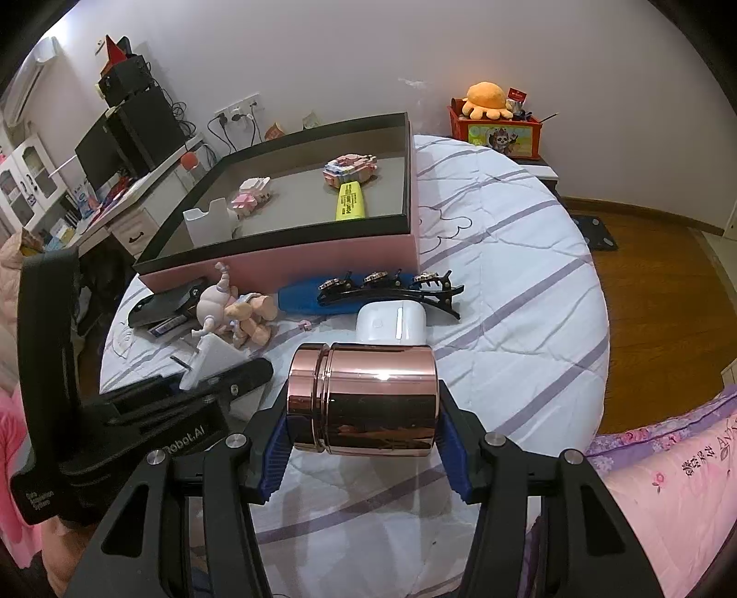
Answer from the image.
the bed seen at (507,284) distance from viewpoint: 0.18 meters
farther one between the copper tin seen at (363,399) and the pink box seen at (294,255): the pink box
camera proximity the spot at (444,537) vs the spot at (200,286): the spot at (444,537)
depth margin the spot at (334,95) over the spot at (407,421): 0.80 meters
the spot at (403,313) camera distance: 0.17 meters
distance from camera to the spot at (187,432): 0.09 meters
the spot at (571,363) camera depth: 0.14 meters
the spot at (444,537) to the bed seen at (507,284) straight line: 0.16 meters
